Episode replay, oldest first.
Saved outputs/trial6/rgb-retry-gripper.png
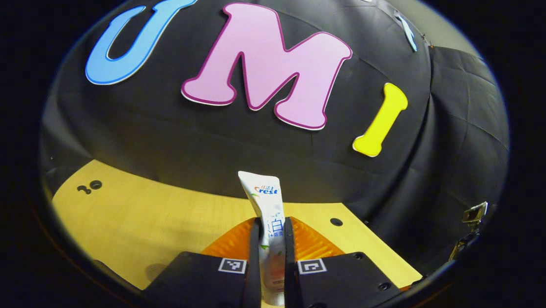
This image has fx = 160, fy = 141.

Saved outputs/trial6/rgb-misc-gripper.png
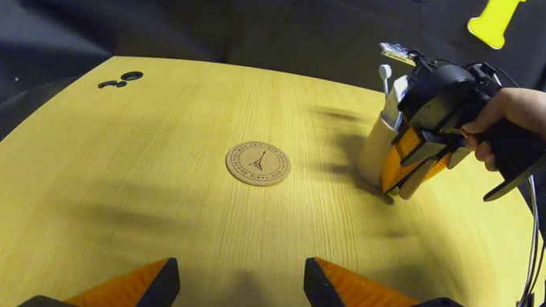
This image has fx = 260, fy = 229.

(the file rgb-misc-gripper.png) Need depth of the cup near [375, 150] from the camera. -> About 337 millimeters.
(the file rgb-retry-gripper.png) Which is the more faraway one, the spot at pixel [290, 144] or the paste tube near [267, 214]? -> The spot at pixel [290, 144].
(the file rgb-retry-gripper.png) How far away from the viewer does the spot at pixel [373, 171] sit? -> About 575 millimeters.
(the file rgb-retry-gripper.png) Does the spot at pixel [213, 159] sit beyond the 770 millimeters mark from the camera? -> No.
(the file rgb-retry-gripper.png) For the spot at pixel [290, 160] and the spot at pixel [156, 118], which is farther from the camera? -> The spot at pixel [290, 160].
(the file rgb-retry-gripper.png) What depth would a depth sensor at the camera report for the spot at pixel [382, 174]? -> About 609 millimeters.
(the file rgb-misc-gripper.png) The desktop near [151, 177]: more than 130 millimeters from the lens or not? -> Yes.
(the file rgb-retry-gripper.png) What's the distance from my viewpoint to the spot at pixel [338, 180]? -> About 536 millimeters.
